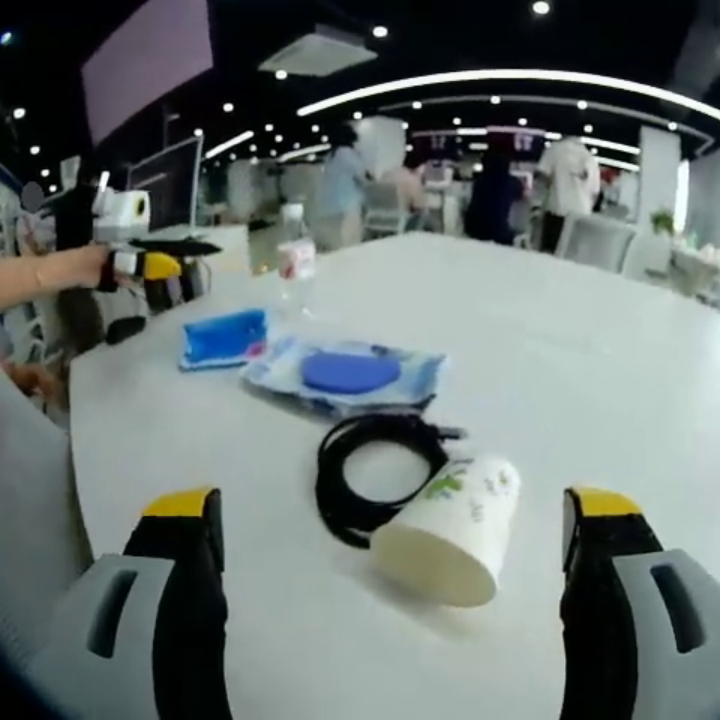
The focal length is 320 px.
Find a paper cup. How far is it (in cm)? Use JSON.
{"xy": [441, 548], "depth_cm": 12.0}
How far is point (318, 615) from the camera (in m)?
0.133
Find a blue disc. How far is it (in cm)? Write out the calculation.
Position in the image: (339, 374)
Endpoints: (302, 373), (399, 373)
Size in the image = 399 − 302 = 97 px
True size ≈ 10.3 cm
Depth = focal length × true size ÷ size in the image = 320 × 10.3 ÷ 97 = 34.0 cm
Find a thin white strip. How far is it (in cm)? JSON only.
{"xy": [386, 86], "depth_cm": 342.3}
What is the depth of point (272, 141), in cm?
420.7
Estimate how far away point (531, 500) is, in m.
0.200
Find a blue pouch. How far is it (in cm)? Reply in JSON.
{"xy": [225, 341], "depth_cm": 38.6}
